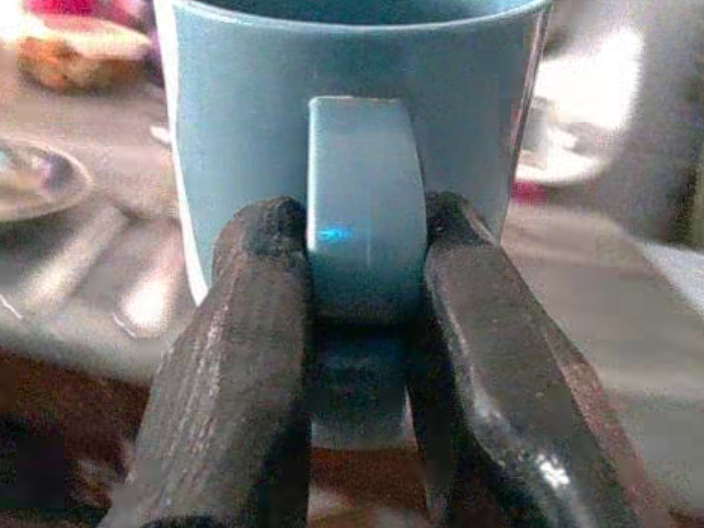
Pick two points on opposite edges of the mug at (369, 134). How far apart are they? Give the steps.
Physical size ≈ 6.6 cm
Opposite edges: (177, 102), (516, 159)
Size in the image = √((516 - 177)² + (159 - 102)²) = 344 px
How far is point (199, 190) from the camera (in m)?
0.116
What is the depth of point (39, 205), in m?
0.360
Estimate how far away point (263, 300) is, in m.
0.065
